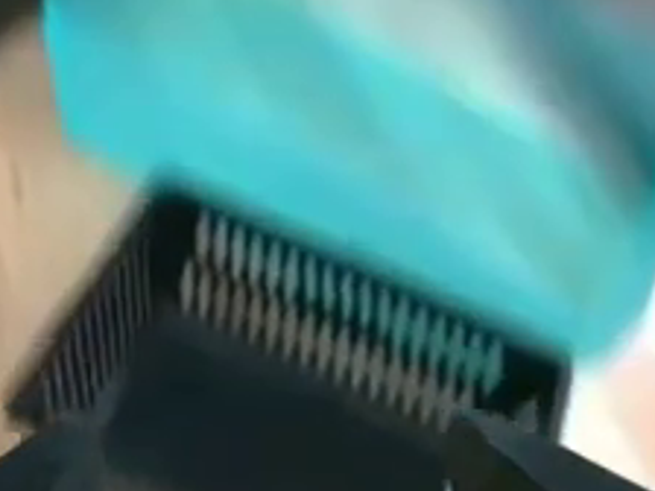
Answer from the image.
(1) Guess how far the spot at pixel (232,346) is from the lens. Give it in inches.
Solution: That's 13.9 in.
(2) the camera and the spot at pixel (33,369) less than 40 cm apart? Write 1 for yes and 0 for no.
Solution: 1
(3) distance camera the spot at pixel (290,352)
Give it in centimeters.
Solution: Maybe 35.6 cm.
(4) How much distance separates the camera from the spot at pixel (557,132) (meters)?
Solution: Depth: 0.499 m.
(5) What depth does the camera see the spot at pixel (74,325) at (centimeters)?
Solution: Roughly 28.2 cm from the viewpoint.
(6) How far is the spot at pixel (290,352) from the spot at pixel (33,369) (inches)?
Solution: About 4.4 in.
